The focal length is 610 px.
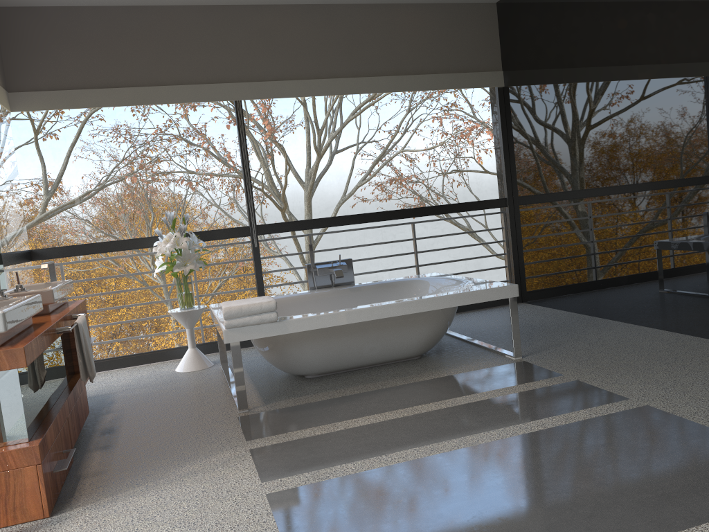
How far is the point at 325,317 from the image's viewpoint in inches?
147

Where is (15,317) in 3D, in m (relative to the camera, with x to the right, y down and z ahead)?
(-1.44, 0.24, 2.61)

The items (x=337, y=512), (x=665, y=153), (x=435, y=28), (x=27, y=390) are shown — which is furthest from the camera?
(x=435, y=28)

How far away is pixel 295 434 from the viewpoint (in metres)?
3.15

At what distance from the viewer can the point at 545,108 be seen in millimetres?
5512

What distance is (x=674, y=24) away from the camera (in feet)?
13.3

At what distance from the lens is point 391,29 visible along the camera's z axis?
18.9 ft

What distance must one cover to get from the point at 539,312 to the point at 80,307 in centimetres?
389

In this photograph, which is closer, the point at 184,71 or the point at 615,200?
the point at 615,200

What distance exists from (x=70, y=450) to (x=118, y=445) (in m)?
0.40

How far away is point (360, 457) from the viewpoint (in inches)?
109

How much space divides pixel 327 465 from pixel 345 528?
1.84 feet

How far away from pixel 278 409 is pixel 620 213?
3.03m

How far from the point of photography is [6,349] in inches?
95.4

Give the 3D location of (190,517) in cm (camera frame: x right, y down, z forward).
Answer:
(-63, 99, 237)

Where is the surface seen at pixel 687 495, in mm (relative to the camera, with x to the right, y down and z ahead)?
(1150, 814, 2122)

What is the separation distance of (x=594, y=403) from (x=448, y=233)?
16.0 feet

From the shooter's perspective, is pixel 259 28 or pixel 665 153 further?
pixel 259 28

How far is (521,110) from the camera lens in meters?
5.88

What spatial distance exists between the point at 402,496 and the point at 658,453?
1.06 metres

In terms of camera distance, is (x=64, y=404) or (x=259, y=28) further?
(x=259, y=28)

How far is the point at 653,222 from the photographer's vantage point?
14.6 feet

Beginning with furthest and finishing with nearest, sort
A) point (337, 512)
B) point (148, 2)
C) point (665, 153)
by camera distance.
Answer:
point (148, 2), point (665, 153), point (337, 512)
